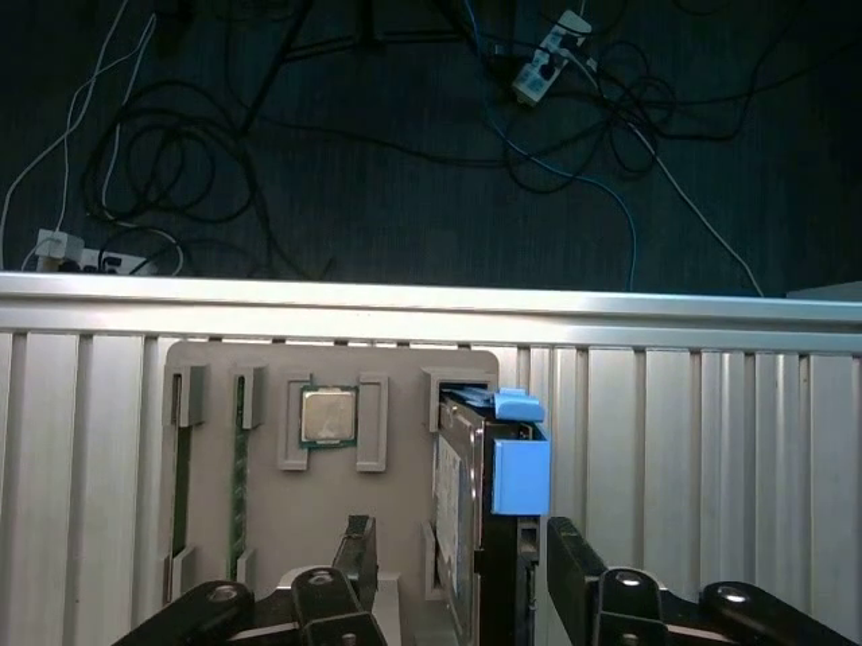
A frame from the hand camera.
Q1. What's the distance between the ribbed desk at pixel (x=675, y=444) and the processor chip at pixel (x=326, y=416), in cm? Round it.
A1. 23 centimeters

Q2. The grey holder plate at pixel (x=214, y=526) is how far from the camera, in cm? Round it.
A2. 32 centimeters

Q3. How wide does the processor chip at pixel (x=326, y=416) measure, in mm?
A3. 32 millimeters

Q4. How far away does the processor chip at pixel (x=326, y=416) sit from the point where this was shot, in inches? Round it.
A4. 13 inches

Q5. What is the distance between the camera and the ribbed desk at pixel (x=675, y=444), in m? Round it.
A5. 0.35 meters

